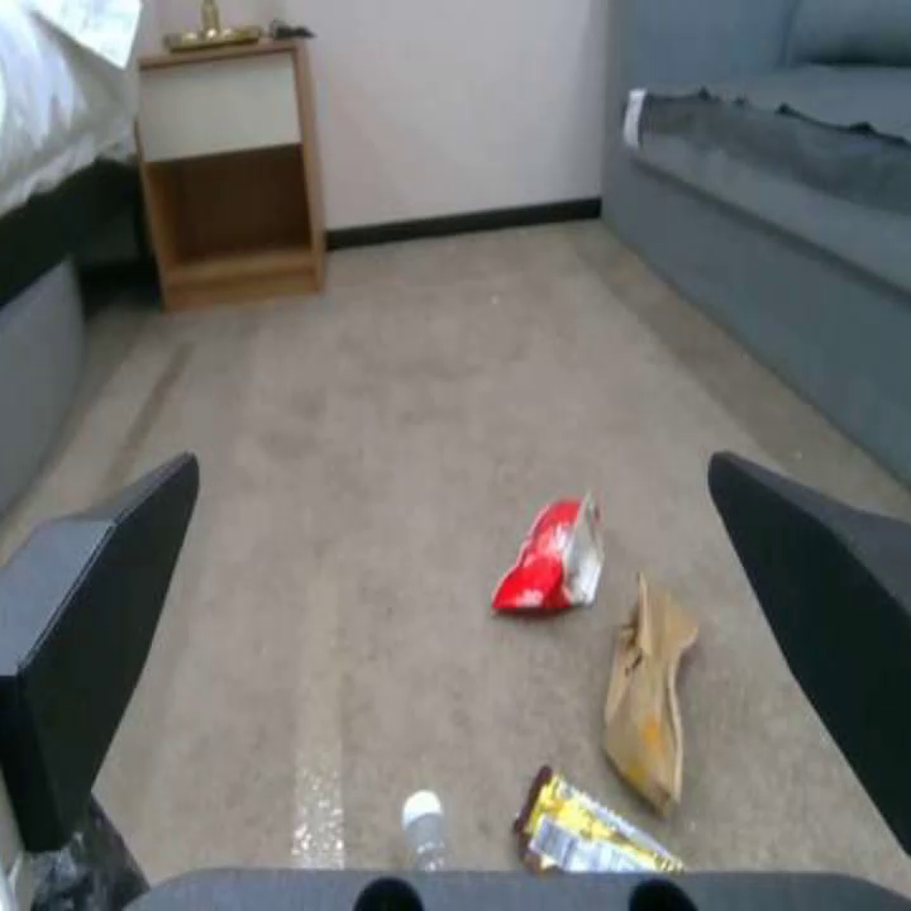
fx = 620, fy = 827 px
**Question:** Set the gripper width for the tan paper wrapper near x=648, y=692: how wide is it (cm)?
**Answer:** 6.5 cm.

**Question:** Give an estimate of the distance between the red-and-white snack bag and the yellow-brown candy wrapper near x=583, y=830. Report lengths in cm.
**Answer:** 23.8 cm.

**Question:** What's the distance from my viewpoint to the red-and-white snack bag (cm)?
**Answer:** 68.0 cm.

